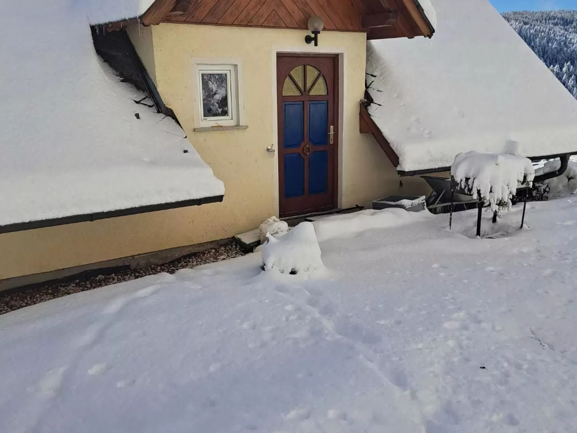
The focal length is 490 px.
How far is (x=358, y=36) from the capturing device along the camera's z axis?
728 cm

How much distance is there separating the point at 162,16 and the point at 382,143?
3.53 meters

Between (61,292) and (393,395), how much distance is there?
4084 mm

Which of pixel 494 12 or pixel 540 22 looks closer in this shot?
pixel 494 12

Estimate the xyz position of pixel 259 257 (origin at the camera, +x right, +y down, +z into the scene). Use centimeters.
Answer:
(-35, 49, 580)

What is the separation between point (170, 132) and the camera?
5.74 m

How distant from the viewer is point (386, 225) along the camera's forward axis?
6.73 m

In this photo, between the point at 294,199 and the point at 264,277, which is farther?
the point at 294,199

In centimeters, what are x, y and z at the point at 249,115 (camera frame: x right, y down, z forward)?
(-52, -136, 650)

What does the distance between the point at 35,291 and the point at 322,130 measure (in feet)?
14.4

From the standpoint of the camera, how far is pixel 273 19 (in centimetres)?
645

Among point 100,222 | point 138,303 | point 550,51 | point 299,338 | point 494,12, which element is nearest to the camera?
point 299,338

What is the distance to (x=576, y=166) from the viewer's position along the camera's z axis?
9.51m

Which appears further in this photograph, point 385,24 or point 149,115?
point 385,24

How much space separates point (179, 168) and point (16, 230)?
5.48 feet

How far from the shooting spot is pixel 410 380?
3.23 metres

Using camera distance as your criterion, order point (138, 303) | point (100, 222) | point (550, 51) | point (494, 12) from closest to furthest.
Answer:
point (138, 303), point (100, 222), point (494, 12), point (550, 51)

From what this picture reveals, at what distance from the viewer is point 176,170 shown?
525 cm

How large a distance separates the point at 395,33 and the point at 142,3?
381 cm

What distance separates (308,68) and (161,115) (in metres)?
2.37

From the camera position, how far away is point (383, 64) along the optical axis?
8.05 metres

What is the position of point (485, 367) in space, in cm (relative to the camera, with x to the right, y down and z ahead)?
(138, 105, 339)

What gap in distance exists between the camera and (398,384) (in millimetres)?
3189
